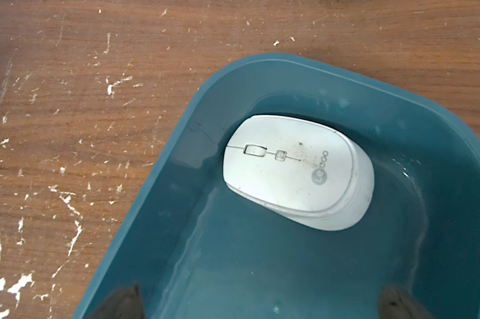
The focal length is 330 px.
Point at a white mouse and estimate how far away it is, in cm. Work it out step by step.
Location: (296, 167)
Edge pixels: (229, 140), (371, 198)
Size in pixels = √((371 - 229)² + (198 - 140)²) = 153 px
True size ≈ 9.6 cm
Distance = focal length × true size / size in pixels = 330 × 9.6 / 153 = 20.7 cm
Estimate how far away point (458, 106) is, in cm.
23.3
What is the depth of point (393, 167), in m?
0.215
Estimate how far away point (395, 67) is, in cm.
25.1
